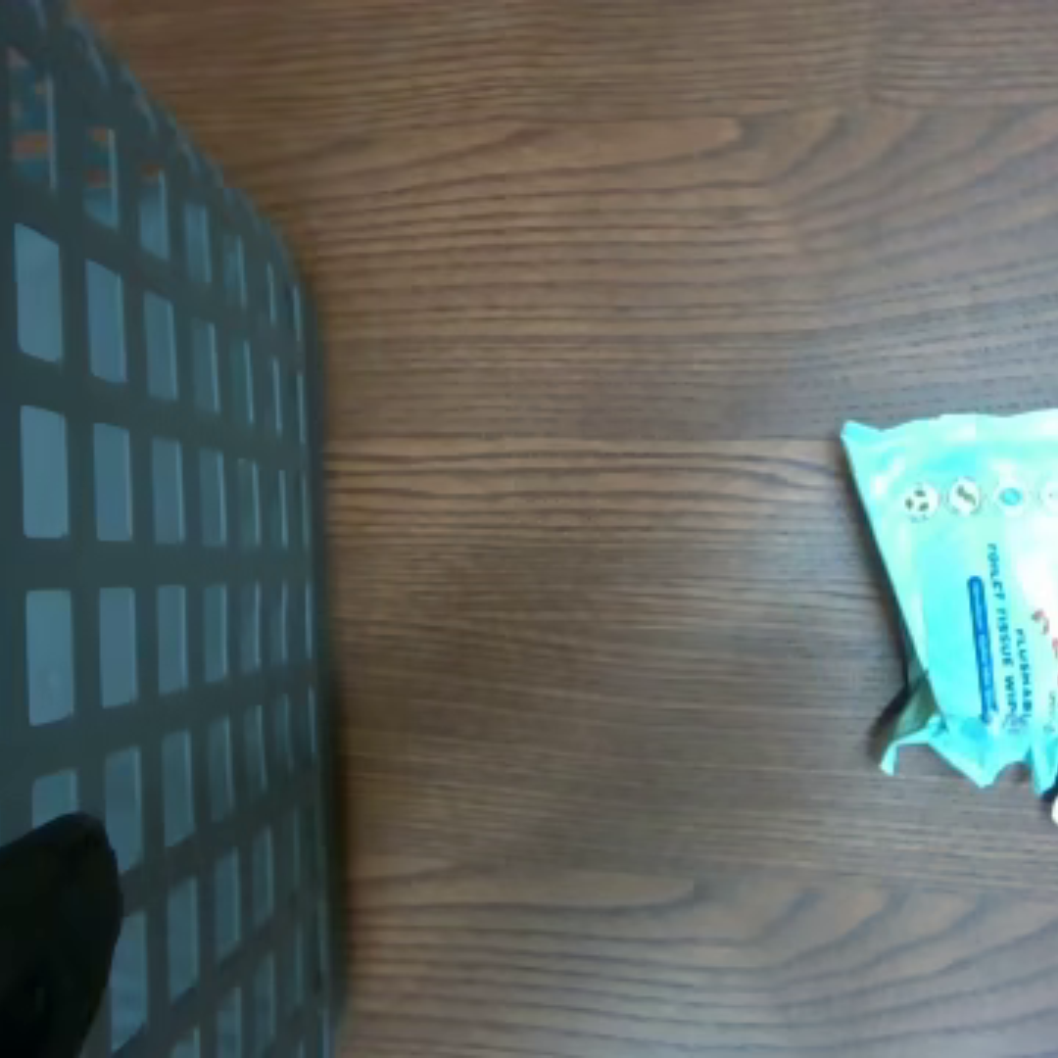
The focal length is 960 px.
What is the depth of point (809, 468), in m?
0.351
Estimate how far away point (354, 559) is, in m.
0.377
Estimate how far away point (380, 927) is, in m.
0.372
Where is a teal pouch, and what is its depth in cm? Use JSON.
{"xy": [968, 480], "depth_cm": 31.5}
